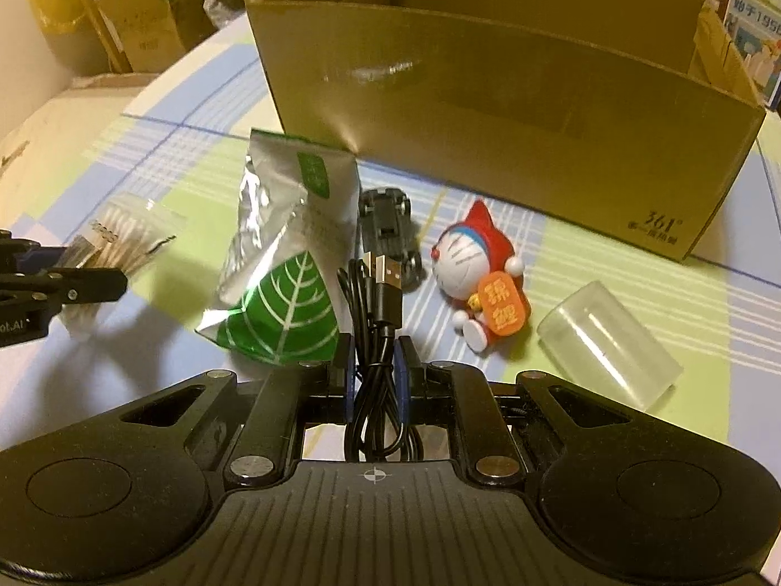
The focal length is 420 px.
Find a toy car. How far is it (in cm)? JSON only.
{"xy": [386, 210], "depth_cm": 25.8}
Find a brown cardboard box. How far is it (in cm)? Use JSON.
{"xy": [155, 8], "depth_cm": 92.2}
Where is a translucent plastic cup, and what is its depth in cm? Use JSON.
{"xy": [603, 349], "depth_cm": 17.9}
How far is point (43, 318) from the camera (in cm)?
14.0
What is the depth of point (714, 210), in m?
0.19
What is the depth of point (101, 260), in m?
0.19
